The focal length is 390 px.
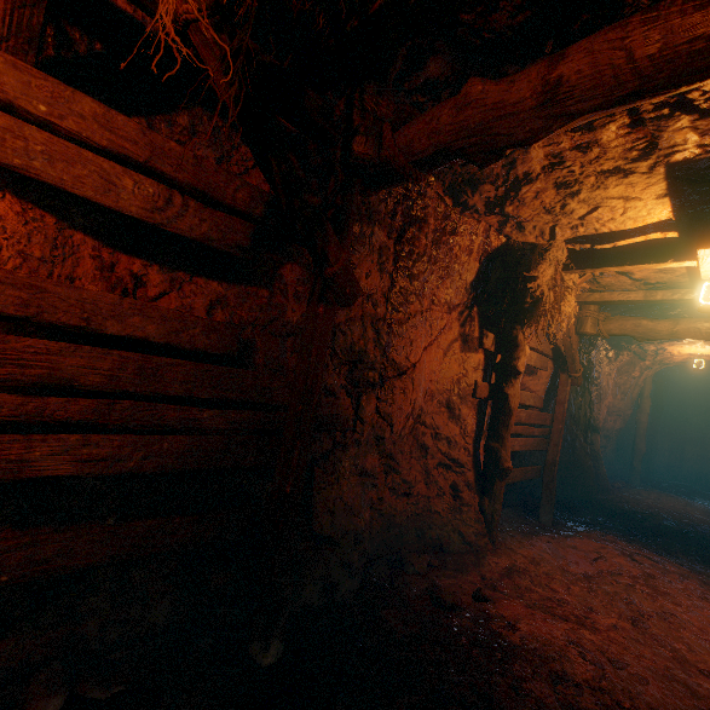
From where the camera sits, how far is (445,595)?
3697mm

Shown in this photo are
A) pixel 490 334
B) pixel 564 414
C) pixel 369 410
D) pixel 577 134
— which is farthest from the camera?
pixel 564 414

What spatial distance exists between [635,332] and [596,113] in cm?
619

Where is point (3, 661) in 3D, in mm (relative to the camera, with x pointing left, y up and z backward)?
(2054, -1790, -2226)

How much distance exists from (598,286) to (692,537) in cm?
534

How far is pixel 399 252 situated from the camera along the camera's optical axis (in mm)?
4389

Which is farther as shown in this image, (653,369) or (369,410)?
(653,369)

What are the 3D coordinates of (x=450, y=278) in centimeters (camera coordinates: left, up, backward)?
(-127, 100, -515)

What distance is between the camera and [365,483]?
447cm

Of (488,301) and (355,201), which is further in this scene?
(488,301)

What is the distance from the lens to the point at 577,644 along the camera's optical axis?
10.8 ft

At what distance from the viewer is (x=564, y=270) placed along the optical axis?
5.51 metres

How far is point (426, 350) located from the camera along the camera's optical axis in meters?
4.97

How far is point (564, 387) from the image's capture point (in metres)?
7.42

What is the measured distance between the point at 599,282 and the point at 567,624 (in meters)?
5.32

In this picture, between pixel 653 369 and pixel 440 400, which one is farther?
pixel 653 369

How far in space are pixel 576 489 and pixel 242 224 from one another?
10.2 metres

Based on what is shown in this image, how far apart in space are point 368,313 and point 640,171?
113 inches

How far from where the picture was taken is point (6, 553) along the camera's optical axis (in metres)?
1.93

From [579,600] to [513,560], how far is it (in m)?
0.84

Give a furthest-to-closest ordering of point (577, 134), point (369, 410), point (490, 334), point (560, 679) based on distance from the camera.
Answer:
point (490, 334) > point (369, 410) > point (577, 134) > point (560, 679)

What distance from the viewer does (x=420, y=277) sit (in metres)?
4.66

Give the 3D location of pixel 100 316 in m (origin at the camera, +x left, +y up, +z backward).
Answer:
(1.40, 0.21, -2.15)
